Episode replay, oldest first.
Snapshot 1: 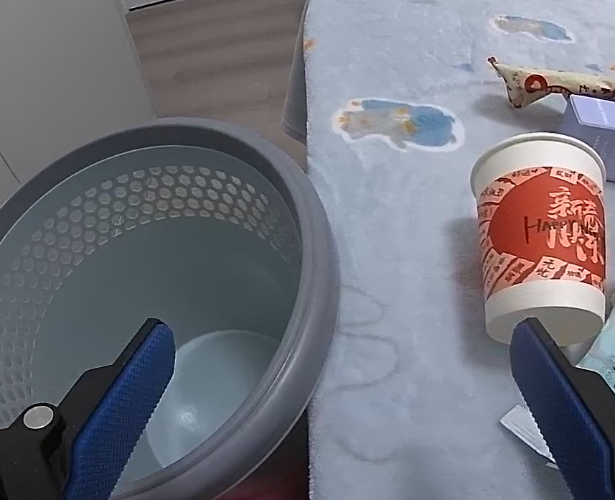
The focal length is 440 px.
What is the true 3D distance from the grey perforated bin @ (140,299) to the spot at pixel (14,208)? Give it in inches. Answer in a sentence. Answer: The distance is about 6.2 inches.
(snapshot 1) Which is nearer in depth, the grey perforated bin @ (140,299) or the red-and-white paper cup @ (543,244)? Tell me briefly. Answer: Going with the red-and-white paper cup.
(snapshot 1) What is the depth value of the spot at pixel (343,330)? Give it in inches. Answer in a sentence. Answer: It's about 8.3 inches away.
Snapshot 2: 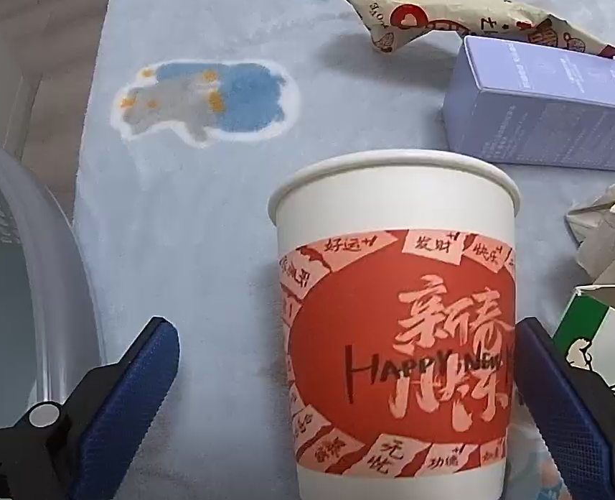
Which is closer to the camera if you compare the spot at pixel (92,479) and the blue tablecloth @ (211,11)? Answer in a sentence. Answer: That would be the spot at pixel (92,479).
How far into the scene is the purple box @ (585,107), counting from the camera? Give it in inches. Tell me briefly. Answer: Estimated at 5.5 inches.
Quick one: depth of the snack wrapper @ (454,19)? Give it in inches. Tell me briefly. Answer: Maybe 6.3 inches.
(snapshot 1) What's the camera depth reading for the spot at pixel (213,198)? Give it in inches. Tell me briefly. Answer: About 13.2 inches from the camera.
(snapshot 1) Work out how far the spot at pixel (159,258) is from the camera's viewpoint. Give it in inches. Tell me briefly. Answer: Depth: 15.3 inches.
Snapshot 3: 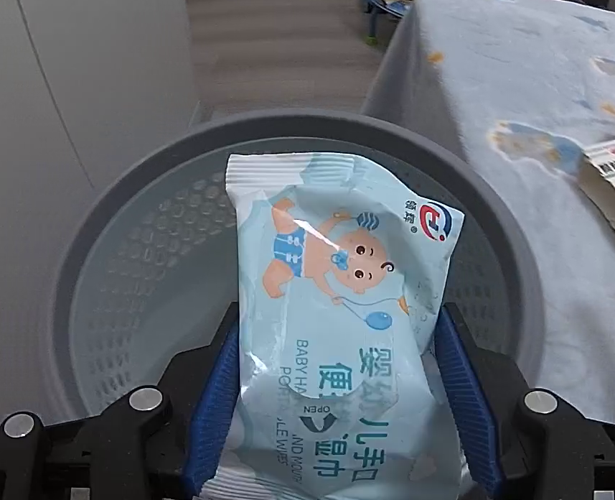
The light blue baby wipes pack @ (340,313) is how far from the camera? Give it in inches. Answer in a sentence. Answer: It's roughly 4.3 inches from the lens.
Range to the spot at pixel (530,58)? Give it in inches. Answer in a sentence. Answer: Its depth is about 14.8 inches.
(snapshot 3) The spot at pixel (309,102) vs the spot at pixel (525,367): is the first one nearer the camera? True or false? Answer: False.
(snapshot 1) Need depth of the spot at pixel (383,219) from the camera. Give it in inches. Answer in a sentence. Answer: Its depth is about 9.7 inches.
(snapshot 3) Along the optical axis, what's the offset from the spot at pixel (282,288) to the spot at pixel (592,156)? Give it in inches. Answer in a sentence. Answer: The gap is 5.5 inches.
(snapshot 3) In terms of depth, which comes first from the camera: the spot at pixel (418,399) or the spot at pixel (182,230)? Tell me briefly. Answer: The spot at pixel (418,399), by the look of it.
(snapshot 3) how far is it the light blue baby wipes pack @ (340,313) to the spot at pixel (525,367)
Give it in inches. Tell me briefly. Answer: Roughly 4.5 inches.
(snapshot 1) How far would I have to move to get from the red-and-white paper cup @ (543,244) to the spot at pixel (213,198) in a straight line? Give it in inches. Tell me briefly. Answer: Looks like 9.7 inches.
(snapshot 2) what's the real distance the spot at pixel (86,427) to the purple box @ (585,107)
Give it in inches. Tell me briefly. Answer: Around 7.3 inches.
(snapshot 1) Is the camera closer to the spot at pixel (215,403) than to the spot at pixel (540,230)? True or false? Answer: False.
